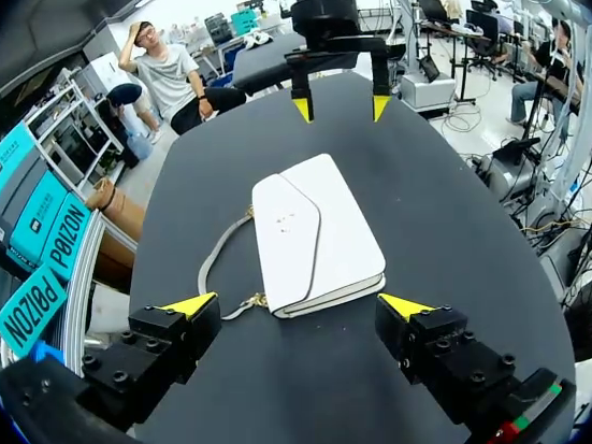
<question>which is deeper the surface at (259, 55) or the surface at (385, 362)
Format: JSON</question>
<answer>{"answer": "surface at (259, 55)"}</answer>
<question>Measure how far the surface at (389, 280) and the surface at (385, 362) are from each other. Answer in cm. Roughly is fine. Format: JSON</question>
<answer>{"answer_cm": 10}</answer>
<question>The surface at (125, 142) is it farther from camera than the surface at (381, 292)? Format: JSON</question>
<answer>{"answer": true}</answer>
